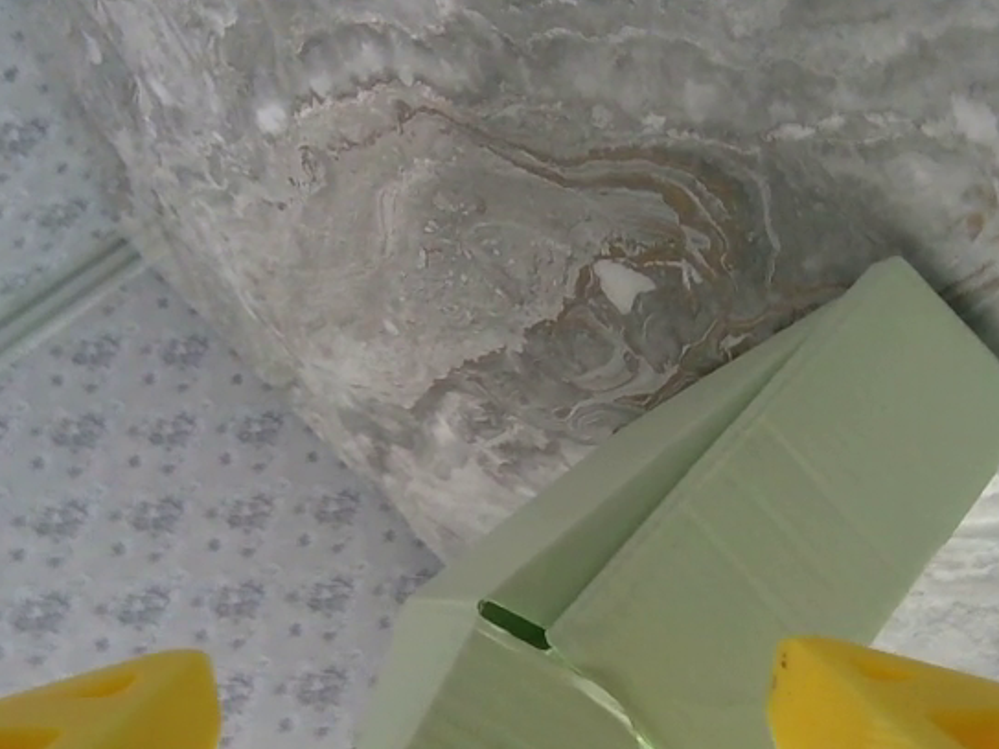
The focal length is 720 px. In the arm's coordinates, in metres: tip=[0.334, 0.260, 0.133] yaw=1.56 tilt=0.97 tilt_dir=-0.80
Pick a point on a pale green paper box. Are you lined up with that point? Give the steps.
Pale green paper box: at (777, 495)
Spot straight below the gripper: (933, 201)
Offset right in the image: about 0.012 m (measured in the arm's xy plane; from this camera angle, the point appears left of the landing spot)
Offset up in the image: about -0.021 m
Image right, in the arm's axes = (cos(yaw), sin(yaw)) = (cos(1.56), sin(1.56)) = (0.011, 1.000)
Image up, in the arm's axes = (-sin(yaw), cos(yaw)) = (-1.000, 0.011)
Move = offset right * image right + offset up * image up = 0.012 * (0.011, 1.000) + (-0.021) * (-1.000, 0.011) = (0.021, 0.012) m
Target = tip + move = (0.334, 0.260) + (0.021, 0.012) = (0.355, 0.272) m
Length of the move = sqrt(0.021^2 + 0.012^2) = 0.024 m
Lined up (within 0.02 m)? 0.024 >= 0.02, so no
